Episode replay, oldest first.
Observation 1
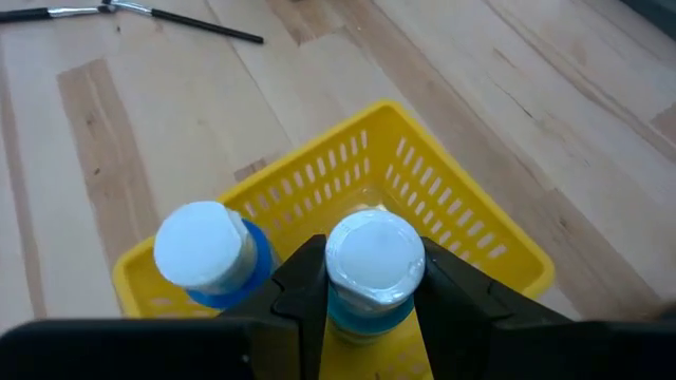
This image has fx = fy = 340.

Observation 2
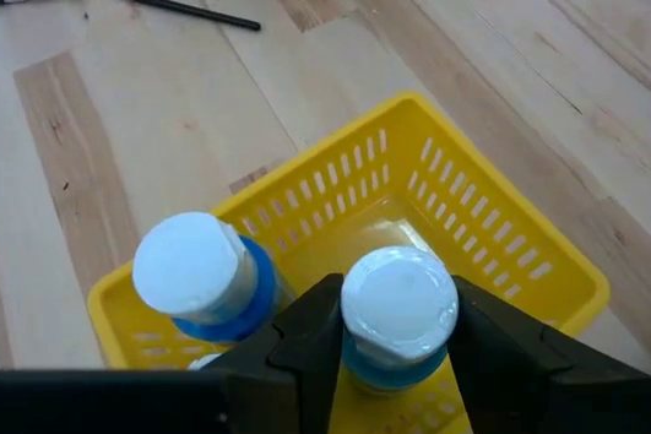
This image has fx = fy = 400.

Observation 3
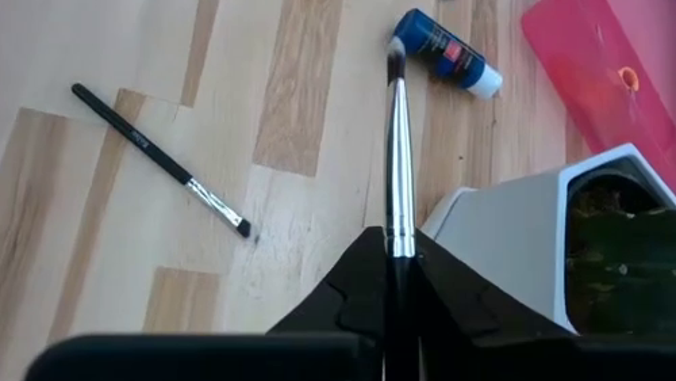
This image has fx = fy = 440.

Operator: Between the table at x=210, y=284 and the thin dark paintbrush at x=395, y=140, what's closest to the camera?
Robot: the thin dark paintbrush
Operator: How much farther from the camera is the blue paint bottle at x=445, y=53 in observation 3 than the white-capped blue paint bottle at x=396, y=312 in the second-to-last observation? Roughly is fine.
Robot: 26 centimetres
